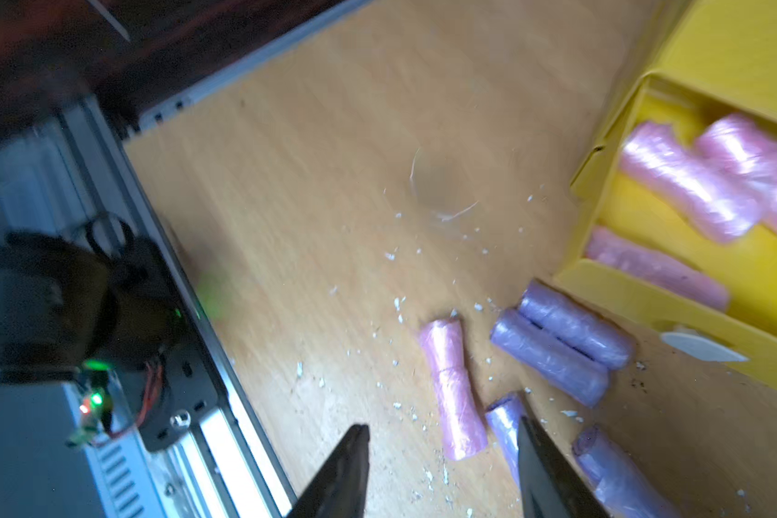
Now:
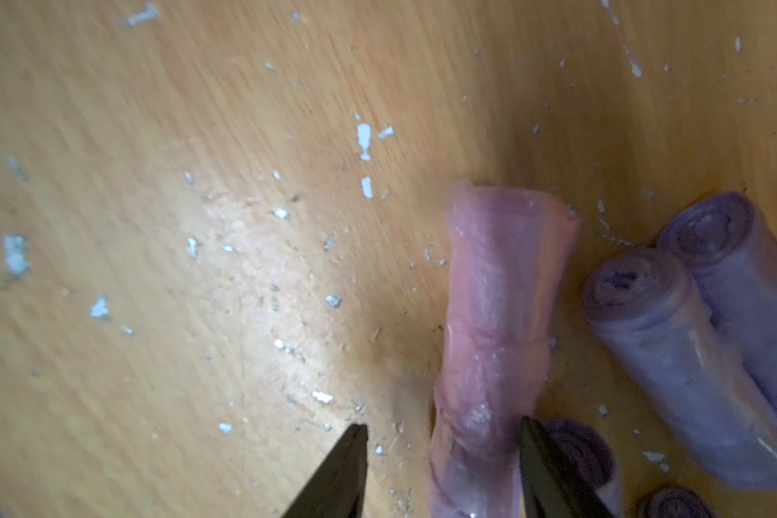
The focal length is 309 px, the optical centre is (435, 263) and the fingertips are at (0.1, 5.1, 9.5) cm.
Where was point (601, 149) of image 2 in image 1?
[481, 280]
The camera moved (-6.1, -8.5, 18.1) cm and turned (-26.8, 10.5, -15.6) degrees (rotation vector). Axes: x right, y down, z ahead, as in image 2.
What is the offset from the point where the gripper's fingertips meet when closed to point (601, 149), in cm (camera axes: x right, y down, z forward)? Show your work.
Same point in image 1: (481, 280)
Lens distortion: small
Corrected for the turn = (481, 280) rotated by (26.8, -10.5, 15.6) degrees = (439, 135)
Disparity in x = 439 − 601 = -162 px
Pixels from centre = 439 − 435 = 4 px
Depth = (focal length × move right − pixels from centre × move ahead) ÷ disparity = (309 × (-6.1) − 4 × 18.1) ÷ (-162) = (-1884.9 − 72.4) ÷ (-162) = -1957.3 ÷ (-162) = 12.1 cm
Right of the camera ≈ 6.5 cm
Down from the camera ≈ -4.1 cm
Offset = (right, down, depth) − fingertips = (6.5, -4.1, 12.1) − (0.1, 5.1, 9.5) = (6.4, -9.2, 2.6) cm
Would closing now pinch that exact spot? no
